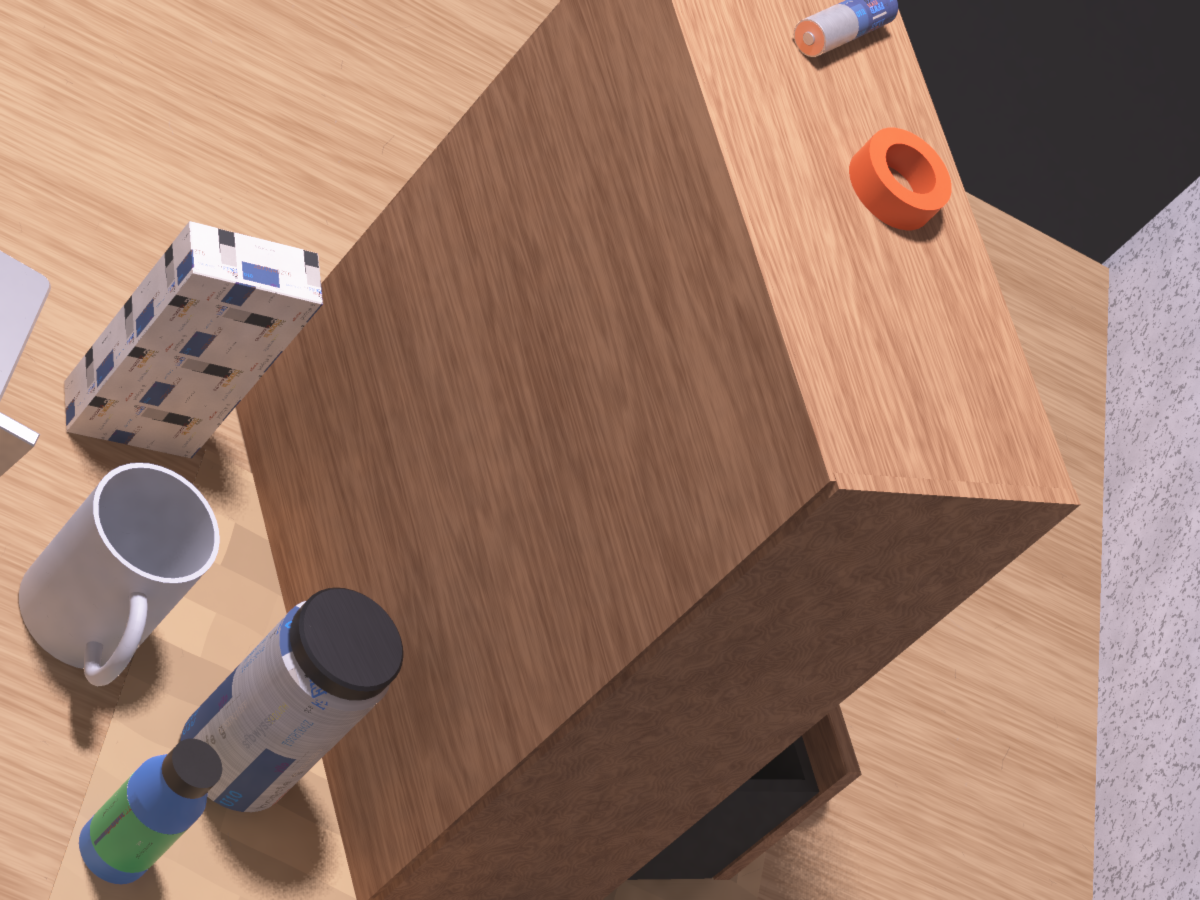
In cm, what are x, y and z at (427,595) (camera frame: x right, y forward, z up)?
(-9.8, 200.9, -8.3)

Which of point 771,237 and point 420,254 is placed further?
point 420,254

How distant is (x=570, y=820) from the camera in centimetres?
200.4

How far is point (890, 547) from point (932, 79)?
6.900 feet

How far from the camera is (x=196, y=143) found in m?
2.309

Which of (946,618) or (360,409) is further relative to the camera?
(946,618)

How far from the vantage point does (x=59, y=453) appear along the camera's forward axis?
6.931ft

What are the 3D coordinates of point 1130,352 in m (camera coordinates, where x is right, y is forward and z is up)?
(0.401, 2.670, 0.074)

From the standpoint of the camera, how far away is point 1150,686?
2433 millimetres

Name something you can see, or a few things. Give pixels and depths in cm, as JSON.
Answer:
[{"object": "bottle", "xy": [149, 812], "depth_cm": 191.6}, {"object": "battery", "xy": [842, 24], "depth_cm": 188.0}]

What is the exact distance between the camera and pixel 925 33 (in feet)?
12.703

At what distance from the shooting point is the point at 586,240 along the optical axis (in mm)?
1899

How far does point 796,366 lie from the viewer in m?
1.747

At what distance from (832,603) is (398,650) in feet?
0.884

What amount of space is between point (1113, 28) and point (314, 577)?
217.3 cm

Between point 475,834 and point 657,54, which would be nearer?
point 657,54

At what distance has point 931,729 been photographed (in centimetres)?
238.4

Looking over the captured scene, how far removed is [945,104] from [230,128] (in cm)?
162.1
